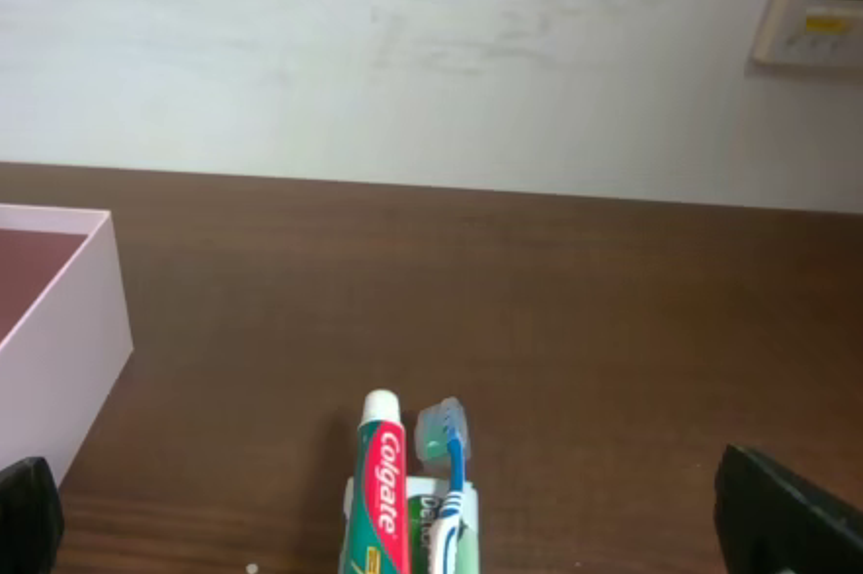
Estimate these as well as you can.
which direction should the robot hand go, and how much, to face the toothpaste tube located at (x=375, y=563) straight on
Answer in centimeters.
=> 0.4 cm to the right; 11.5 cm down
How far away does the toothpaste tube located at (x=375, y=563) sit from the point where this was shot (centimeters)?
=> 21.8 cm
